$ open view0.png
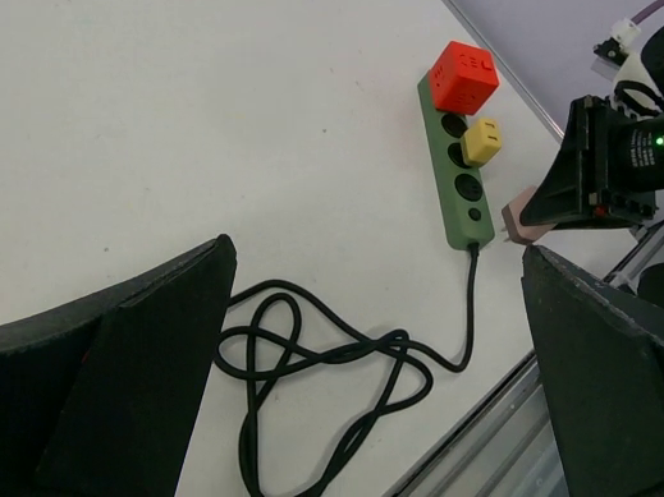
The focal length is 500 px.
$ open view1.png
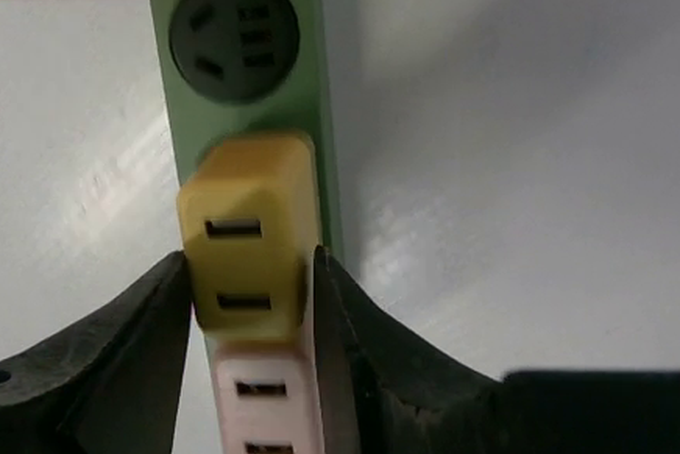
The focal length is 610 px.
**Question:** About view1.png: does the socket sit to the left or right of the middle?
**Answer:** Left

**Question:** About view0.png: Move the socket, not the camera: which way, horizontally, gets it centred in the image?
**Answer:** Left

